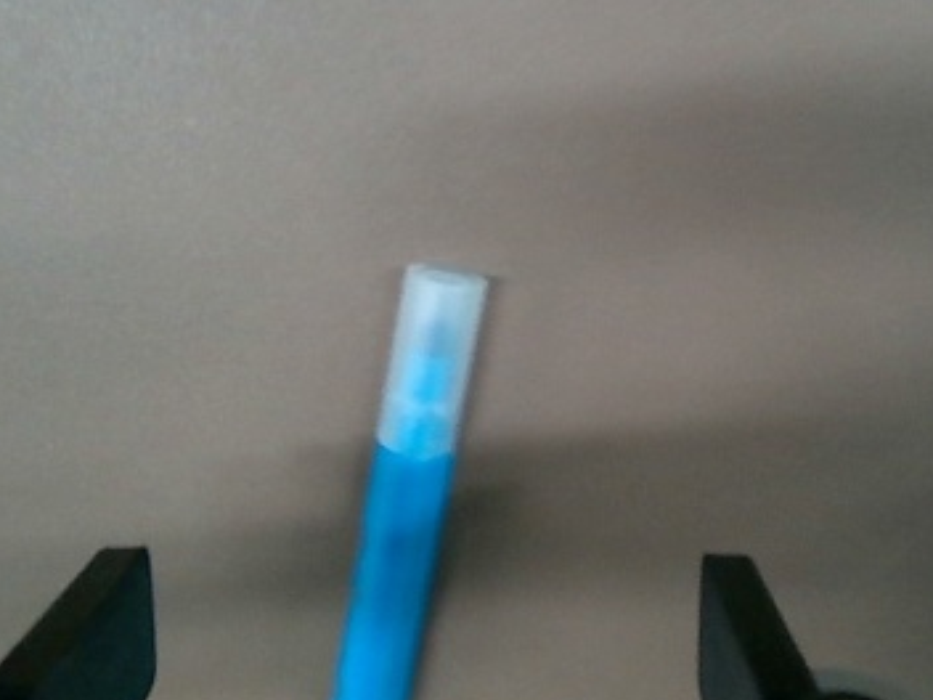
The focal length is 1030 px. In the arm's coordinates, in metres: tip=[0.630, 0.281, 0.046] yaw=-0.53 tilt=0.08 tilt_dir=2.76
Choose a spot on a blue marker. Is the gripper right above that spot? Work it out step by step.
Blue marker: at (396, 558)
Spot straight below the gripper: (469, 470)
Error right in the picture ≈ -0.015 m
Error up in the picture ≈ -0.017 m
Picture right, in the arm's axes = (cos(yaw), sin(yaw)) = (cos(-0.53), sin(-0.53)) = (0.863, -0.506)
Picture up, in the arm's axes = (-sin(yaw), cos(yaw)) = (0.506, 0.863)
Move = error right × picture right + error up × picture up = -0.015 × (0.863, -0.506) + (-0.017) × (0.506, 0.863) = (-0.022, -0.007) m
New position = tip + move = (0.630, 0.281) + (-0.022, -0.007) = (0.608, 0.274) m
Distance to move = √((-0.022)² + (-0.007)²) = 0.023 m
Lined up (within 0.02 m)? 0.023 ≥ 0.02, so no
